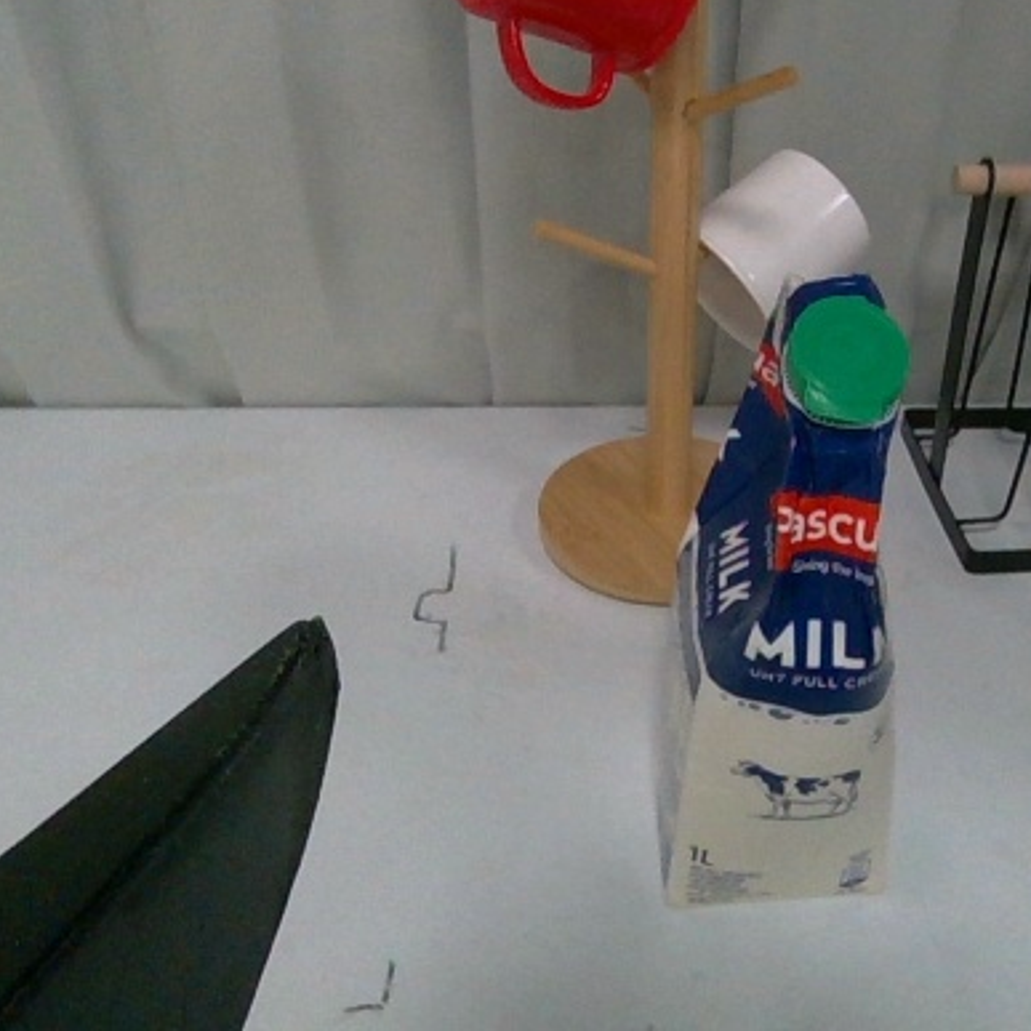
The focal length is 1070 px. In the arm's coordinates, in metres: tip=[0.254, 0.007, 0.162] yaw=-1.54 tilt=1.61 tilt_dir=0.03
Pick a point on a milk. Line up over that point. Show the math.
Milk: at (789, 608)
Going straight down, the gripper lands: below the picture
Offset right in the picture ≈ 0.030 m
Offset up in the picture ≈ 0.135 m
Picture right, in the arm's axes = (cos(yaw), sin(yaw)) = (cos(-1.54), sin(-1.54)) = (0.031, -1.000)
Picture up, in the arm's axes = (-sin(yaw), cos(yaw)) = (1.000, 0.031)
Move = offset right × picture right + offset up × picture up = 0.030 × (0.031, -1.000) + 0.135 × (1.000, 0.031) = (0.136, -0.026) m
Target = tip + move = (0.254, 0.007) + (0.136, -0.026) = (0.390, -0.019) m
Distance to move = √(0.136² + (-0.026)²) = 0.138 m
Lined up before the move (within 0.02 m)? 0.138 ≥ 0.02, so no
